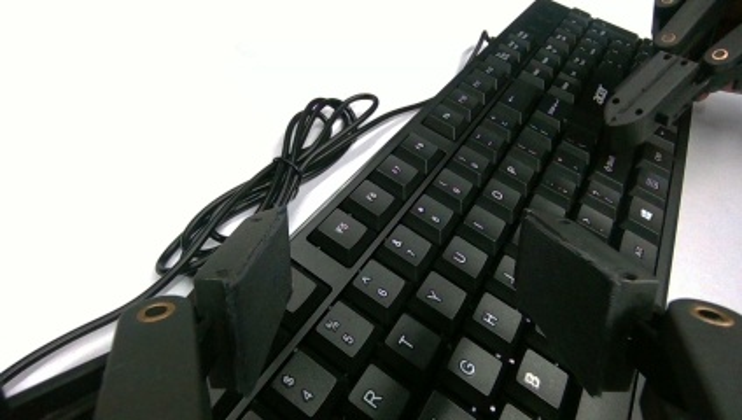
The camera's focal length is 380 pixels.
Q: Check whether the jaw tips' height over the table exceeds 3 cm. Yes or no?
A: Yes
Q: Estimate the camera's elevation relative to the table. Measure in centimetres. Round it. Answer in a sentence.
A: The camera is at 13 cm.
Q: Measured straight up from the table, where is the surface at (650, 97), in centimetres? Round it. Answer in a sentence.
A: Its height is 5 cm.
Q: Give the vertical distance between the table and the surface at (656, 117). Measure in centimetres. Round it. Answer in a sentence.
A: It's 4 cm up.
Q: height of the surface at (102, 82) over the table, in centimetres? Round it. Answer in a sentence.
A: Its height is 0 cm.
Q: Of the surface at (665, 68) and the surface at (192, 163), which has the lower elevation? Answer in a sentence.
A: The surface at (192, 163) is lower.
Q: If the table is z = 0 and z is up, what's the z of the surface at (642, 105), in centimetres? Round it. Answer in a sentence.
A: It's 5 cm up.
